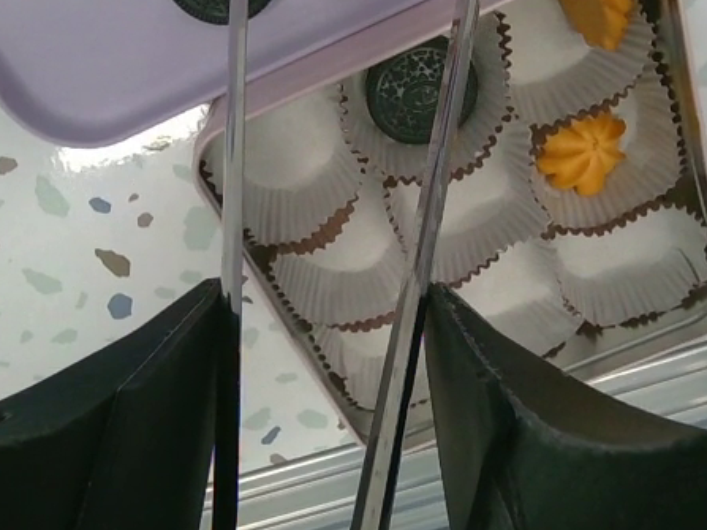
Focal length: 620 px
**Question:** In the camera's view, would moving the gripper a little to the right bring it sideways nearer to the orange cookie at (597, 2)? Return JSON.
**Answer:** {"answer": "yes"}

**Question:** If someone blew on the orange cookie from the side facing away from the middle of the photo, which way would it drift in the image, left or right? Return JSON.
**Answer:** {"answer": "left"}

